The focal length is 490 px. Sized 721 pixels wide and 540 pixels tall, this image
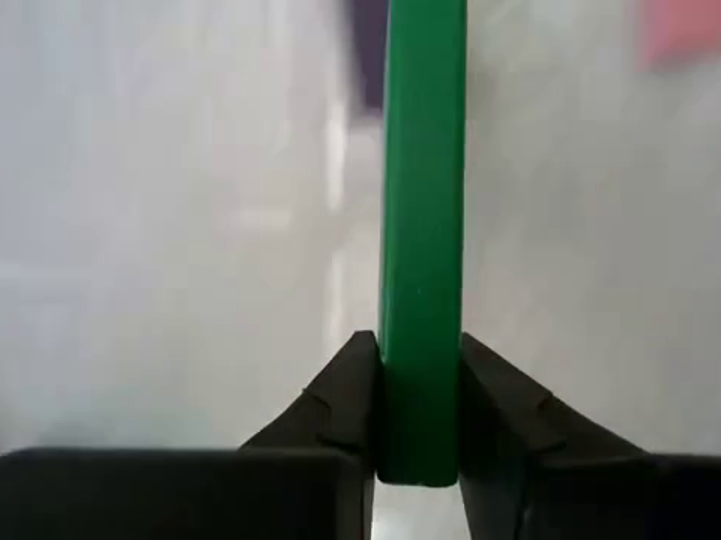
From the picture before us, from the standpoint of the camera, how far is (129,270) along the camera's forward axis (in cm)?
23.3

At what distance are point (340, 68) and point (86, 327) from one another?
18.0cm

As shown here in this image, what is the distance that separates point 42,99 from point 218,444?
0.607ft

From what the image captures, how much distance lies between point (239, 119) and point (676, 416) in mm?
226

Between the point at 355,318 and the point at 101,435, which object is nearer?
the point at 355,318

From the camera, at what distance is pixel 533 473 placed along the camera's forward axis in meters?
0.055

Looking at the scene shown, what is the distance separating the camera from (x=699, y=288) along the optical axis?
0.628 ft

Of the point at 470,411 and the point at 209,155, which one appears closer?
the point at 470,411

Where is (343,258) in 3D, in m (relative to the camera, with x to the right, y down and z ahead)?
(-0.008, -0.005, 0.213)

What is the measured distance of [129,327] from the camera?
242 mm

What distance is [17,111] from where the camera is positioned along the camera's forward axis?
222 mm

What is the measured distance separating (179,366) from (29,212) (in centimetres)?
10.4

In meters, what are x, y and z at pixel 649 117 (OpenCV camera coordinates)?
(0.107, -0.056, 0.178)

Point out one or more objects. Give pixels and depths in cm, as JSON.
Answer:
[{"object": "long green block", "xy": [424, 180], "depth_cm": 8.2}]

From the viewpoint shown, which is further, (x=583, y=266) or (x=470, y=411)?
(x=583, y=266)

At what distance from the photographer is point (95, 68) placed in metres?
0.210

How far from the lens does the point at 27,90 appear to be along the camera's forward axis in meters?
0.218

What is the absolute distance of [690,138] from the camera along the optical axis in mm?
178
